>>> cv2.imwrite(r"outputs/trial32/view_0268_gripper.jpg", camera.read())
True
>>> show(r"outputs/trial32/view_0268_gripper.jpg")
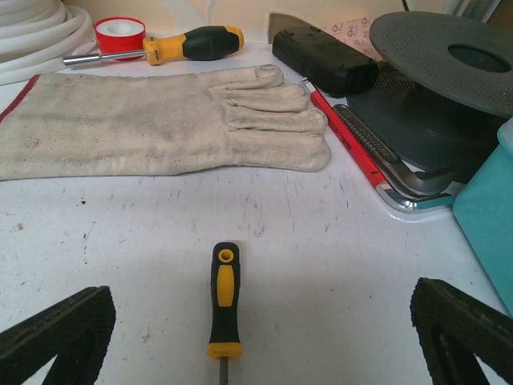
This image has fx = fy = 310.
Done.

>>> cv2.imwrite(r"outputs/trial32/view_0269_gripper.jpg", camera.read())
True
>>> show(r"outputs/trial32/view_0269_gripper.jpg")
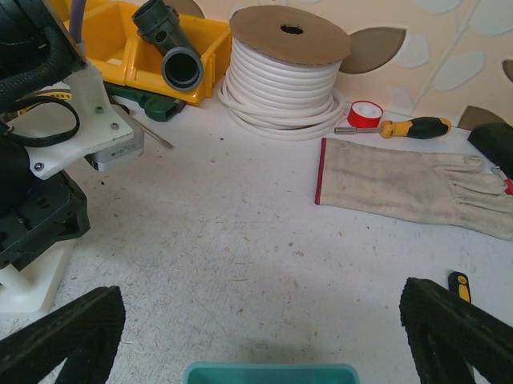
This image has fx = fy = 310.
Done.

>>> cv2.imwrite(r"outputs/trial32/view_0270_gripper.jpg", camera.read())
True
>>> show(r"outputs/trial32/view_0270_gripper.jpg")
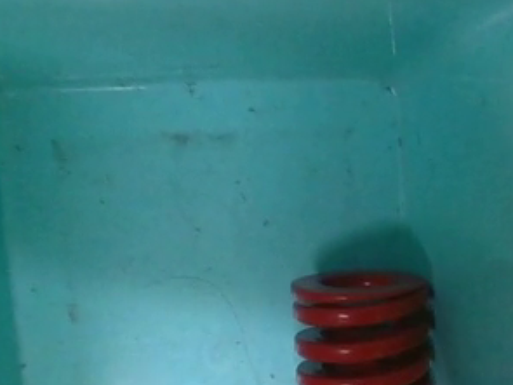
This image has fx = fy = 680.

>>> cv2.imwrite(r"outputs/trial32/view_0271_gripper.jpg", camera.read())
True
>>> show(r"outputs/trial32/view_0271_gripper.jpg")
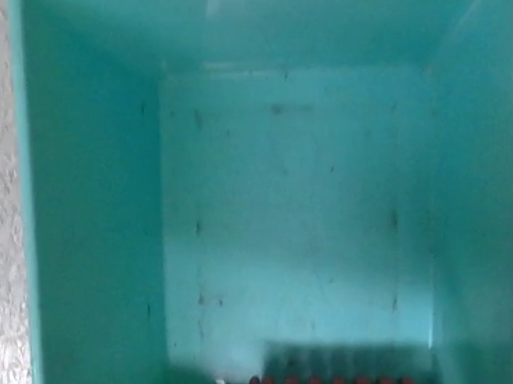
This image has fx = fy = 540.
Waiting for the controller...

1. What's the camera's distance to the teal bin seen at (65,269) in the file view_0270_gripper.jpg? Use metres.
around 0.158 m
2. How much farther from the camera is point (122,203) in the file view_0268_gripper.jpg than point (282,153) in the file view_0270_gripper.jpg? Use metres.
0.047 m
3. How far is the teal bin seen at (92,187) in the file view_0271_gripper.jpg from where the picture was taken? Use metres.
around 0.142 m
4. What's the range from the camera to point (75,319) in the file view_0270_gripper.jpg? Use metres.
around 0.159 m
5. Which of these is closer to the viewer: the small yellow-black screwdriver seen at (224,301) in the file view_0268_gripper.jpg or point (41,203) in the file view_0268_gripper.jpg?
the small yellow-black screwdriver seen at (224,301) in the file view_0268_gripper.jpg
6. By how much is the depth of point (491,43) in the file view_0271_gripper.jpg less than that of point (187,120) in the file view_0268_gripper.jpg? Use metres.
0.110 m
